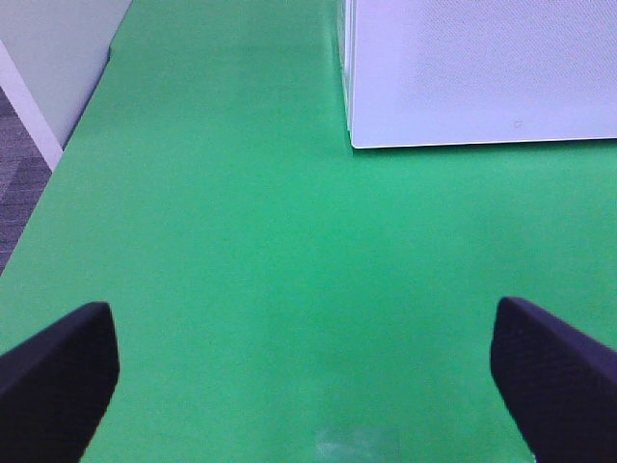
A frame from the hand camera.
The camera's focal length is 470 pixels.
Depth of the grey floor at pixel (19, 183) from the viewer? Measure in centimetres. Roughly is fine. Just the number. 173
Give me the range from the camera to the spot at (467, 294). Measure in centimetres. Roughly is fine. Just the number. 42
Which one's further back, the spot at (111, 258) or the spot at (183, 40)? spot at (183, 40)
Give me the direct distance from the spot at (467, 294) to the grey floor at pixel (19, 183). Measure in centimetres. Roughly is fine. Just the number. 176
